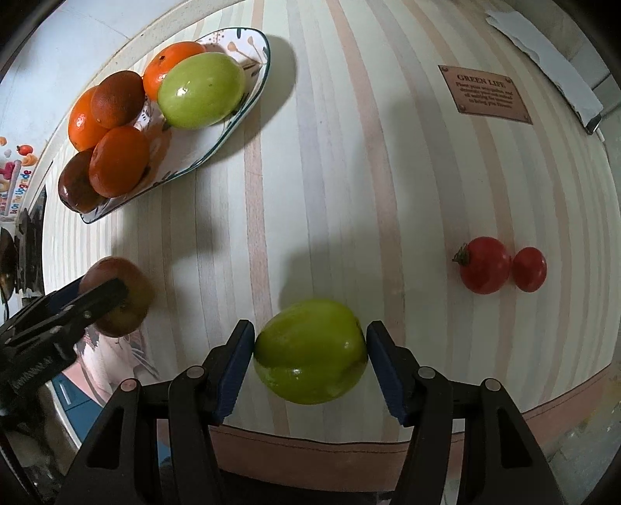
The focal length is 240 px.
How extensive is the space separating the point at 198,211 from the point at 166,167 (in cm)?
5.1

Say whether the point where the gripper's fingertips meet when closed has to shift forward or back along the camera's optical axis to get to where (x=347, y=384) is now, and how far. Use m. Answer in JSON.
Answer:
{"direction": "back", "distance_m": 0.030}

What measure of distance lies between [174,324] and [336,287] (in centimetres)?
13.6

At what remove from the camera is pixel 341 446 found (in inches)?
5.57

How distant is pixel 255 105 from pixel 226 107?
0.038 metres

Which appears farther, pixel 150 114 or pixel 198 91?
pixel 150 114

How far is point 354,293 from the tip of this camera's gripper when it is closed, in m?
0.033

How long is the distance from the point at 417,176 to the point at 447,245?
4.4 cm

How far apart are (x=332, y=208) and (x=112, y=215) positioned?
23.7 centimetres

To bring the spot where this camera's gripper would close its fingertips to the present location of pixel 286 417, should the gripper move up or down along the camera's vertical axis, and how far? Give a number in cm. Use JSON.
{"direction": "down", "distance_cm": 7.6}

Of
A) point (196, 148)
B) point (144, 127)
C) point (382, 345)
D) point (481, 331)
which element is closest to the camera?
point (382, 345)

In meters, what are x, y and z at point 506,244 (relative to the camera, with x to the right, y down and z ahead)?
(0.123, -0.012, 0.112)

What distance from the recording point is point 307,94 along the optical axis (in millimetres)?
138

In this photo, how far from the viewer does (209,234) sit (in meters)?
0.159

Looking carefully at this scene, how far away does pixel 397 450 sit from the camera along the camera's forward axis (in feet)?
0.431

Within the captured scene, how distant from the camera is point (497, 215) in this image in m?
0.112

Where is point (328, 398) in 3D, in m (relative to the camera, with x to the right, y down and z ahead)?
(0.009, 0.062, 0.098)

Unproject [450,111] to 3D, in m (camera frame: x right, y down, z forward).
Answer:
(0.094, -0.102, 0.115)

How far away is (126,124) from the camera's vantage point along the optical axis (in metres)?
0.134

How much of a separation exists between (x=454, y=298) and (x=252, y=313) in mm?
127

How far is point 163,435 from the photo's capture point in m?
0.194

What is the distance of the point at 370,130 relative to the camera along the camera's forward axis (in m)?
0.130

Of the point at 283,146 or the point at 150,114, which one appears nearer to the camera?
the point at 283,146

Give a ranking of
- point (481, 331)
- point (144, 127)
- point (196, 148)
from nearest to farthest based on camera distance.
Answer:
point (481, 331) → point (196, 148) → point (144, 127)

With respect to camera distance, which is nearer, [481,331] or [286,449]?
[481,331]

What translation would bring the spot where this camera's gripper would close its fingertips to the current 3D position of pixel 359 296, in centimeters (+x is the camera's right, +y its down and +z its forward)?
(2.8, -1.8, 0.7)

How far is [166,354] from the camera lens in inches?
6.98
